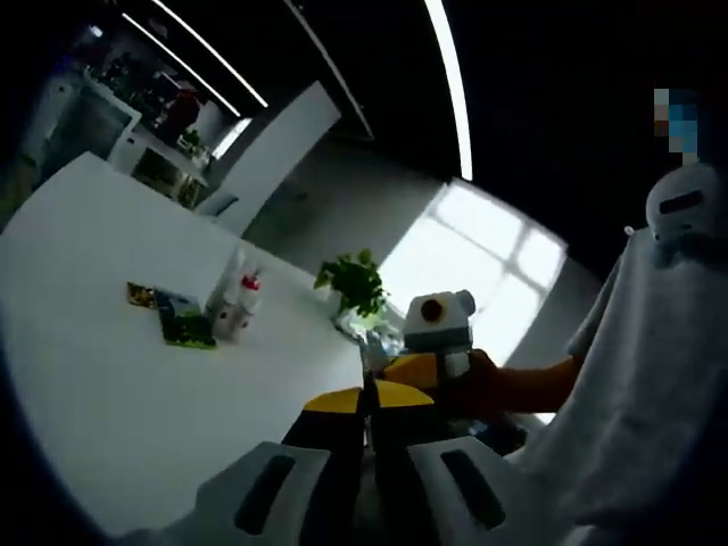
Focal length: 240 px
**Question:** What's the range from the camera to the surface at (288, 98)?
**Answer:** 7.7ft

**Question:** What is the depth value of the surface at (363, 192)?
**Answer:** 10.4ft

**Question:** Which is farther away in this picture, the surface at (251, 314) or the surface at (413, 254)?
**Answer:** the surface at (413, 254)

**Question:** What's the camera's distance to the surface at (354, 132)?
**Answer:** 11.6ft

**Question:** Range to the surface at (336, 253)?
**Answer:** 10.0ft

**Question:** What's the distance to the surface at (337, 232) from the camera position?
**Answer:** 10.2ft

**Question:** Estimate the distance that separates the surface at (363, 192) and the surface at (354, 132).
**Answer:** 4.2ft

**Question:** How far is the surface at (413, 254) to the surface at (251, 314)?
**Answer:** 8.1ft

